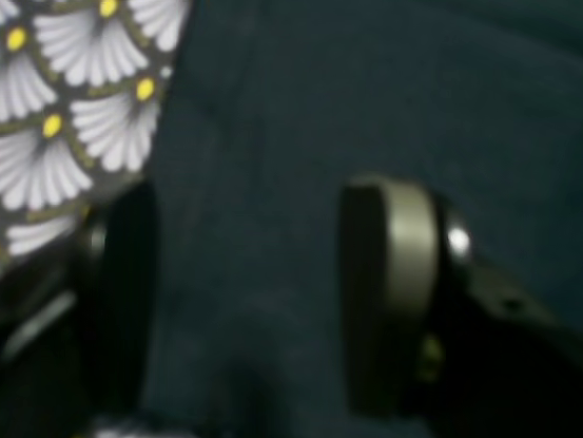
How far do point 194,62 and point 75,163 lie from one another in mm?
46

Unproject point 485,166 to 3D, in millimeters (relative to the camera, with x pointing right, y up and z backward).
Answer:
(60, 16, -184)

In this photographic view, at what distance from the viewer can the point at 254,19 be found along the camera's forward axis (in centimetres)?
17.7

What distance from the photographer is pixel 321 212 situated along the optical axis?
0.559ft

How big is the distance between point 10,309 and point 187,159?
9.4cm

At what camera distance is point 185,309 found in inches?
6.12

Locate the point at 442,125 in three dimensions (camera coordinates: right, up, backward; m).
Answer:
(0.046, 0.029, -0.184)

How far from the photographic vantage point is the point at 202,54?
0.17 meters

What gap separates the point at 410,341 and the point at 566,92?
141 mm

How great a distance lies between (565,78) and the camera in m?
0.20

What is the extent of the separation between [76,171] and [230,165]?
0.142ft

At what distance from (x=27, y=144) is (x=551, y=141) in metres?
0.16

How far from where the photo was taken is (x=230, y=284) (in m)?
0.16

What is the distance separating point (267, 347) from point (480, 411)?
84 millimetres

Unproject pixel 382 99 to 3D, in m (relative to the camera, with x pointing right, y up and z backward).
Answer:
(0.027, 0.036, -0.181)

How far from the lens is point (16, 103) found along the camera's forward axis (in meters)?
0.16

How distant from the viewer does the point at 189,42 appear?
0.562ft

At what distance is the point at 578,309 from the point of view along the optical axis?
182 mm
